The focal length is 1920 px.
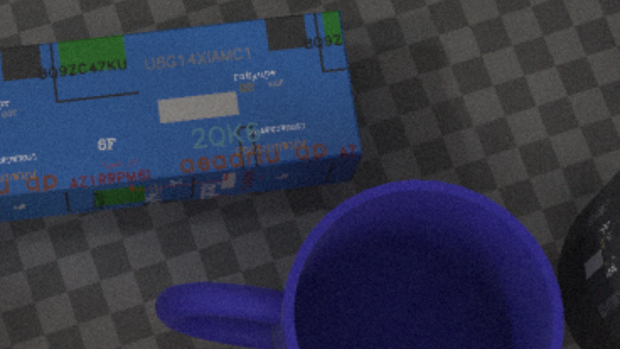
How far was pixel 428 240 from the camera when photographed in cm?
61.7

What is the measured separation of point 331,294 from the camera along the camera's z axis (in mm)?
628

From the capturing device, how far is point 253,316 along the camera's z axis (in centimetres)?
55.8

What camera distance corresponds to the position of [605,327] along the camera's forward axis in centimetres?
60.0

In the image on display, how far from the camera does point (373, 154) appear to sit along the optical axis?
0.646 m

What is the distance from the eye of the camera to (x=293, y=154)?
606 millimetres
